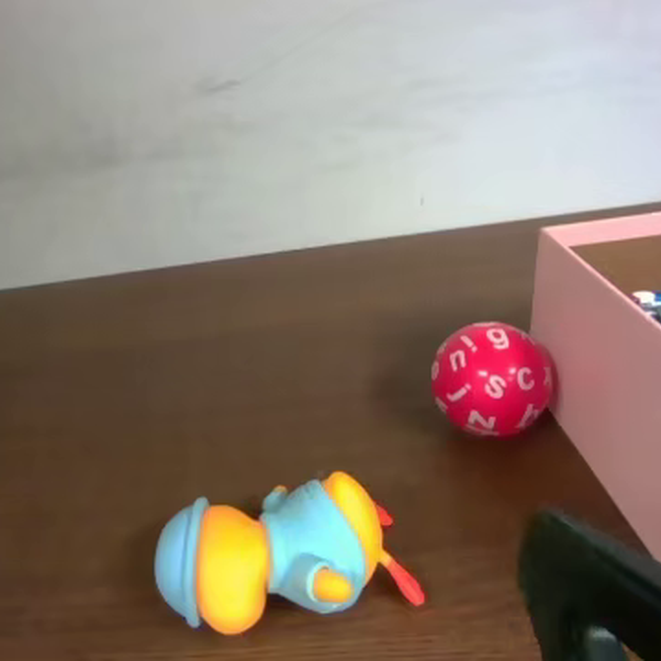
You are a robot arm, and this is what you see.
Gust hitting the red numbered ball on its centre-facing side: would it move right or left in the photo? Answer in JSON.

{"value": "right"}

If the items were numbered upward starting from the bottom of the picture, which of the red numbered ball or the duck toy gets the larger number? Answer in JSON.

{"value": "the red numbered ball"}

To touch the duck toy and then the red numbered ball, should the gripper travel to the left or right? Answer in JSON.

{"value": "right"}

